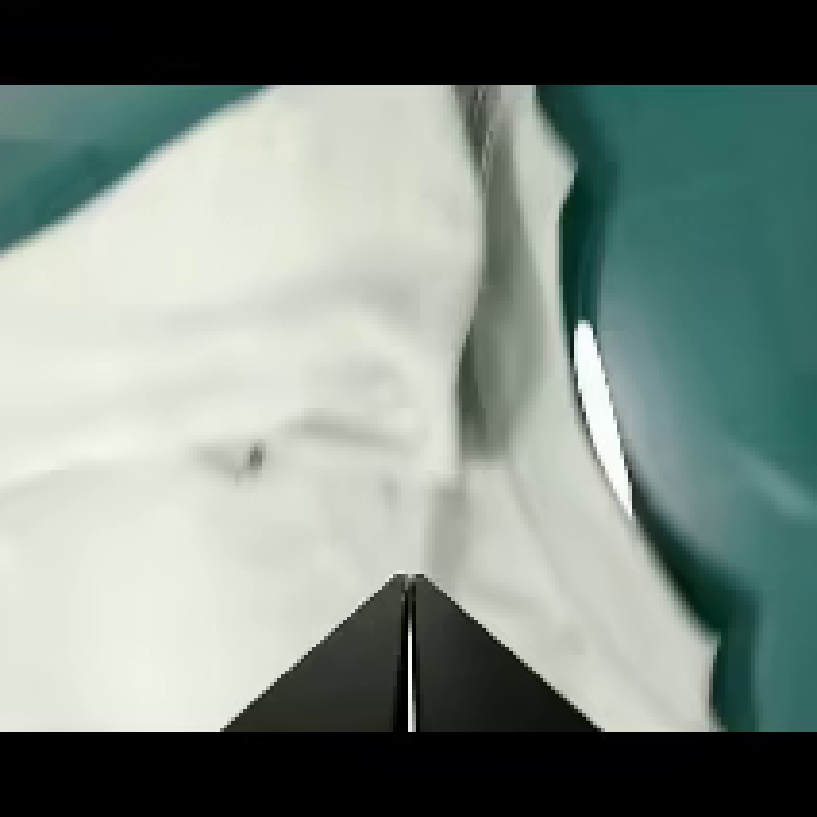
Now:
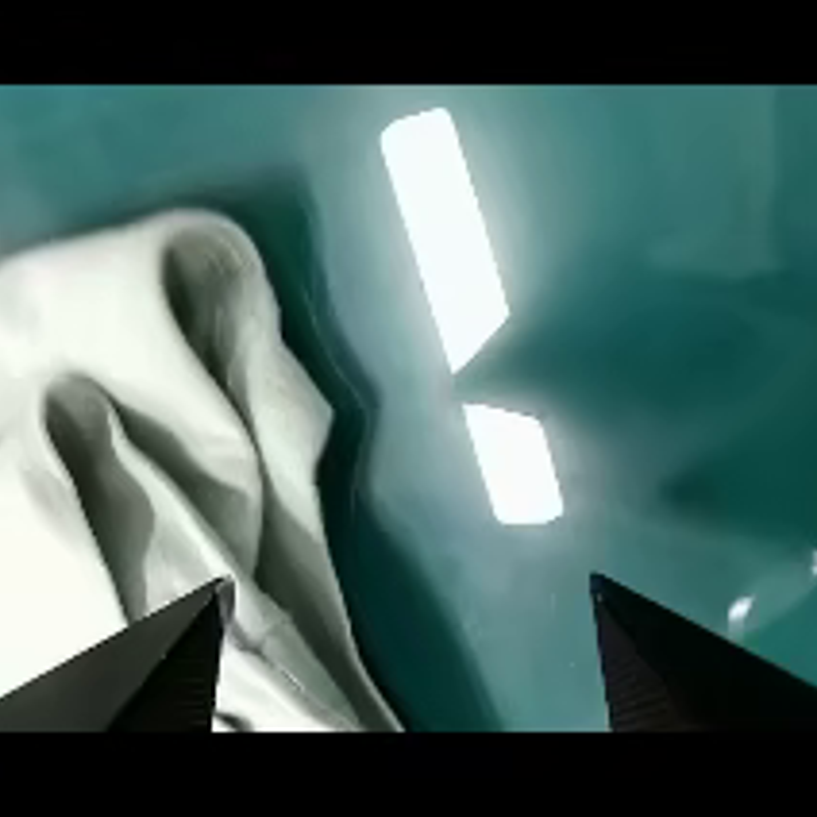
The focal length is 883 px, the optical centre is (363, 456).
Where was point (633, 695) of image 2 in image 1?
on the gripper
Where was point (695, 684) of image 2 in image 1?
on the gripper
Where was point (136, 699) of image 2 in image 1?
on the gripper
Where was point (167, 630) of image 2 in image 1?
on the gripper
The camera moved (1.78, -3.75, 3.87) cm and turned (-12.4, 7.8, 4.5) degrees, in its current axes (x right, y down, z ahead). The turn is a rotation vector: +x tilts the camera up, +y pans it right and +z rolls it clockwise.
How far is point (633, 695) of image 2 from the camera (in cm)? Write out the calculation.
Same point in image 1: it moves with the camera, so can't triangulate
Estimated depth ≈ 14.2 cm
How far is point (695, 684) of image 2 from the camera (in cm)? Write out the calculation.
Same point in image 1: it moves with the camera, so can't triangulate
Estimated depth ≈ 12.0 cm
